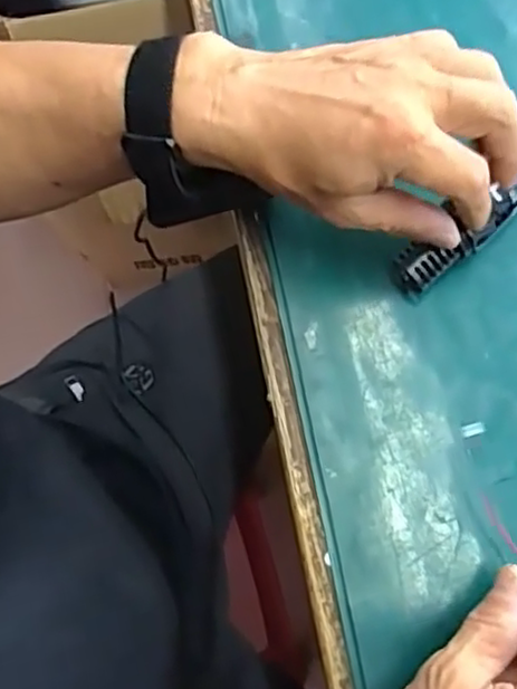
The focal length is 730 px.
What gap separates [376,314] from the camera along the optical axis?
1.267 feet

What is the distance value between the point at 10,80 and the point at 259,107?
0.117 m

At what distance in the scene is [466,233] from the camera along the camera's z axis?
37.0 centimetres

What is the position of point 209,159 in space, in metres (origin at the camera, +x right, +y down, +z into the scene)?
(-0.021, -0.085, 0.338)

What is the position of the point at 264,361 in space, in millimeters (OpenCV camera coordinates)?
(5, 9, 389)

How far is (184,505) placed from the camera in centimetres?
55.8

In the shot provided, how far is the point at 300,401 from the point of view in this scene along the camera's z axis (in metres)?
0.382

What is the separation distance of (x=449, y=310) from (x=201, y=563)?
265 mm

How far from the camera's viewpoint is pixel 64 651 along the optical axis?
0.333 m

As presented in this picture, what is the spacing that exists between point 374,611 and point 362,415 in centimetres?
9.5

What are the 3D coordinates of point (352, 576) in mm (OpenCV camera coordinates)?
(47, 112, 351)

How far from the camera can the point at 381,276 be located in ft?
1.280

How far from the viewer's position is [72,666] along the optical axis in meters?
0.332

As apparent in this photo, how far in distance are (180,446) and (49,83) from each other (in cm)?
32.9

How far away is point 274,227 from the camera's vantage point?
41.2 cm

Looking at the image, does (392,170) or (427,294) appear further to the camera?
(427,294)

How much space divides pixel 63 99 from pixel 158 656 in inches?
11.48

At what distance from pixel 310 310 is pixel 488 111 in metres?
0.136

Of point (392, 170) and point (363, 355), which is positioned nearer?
point (392, 170)

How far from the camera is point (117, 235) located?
3.683 ft
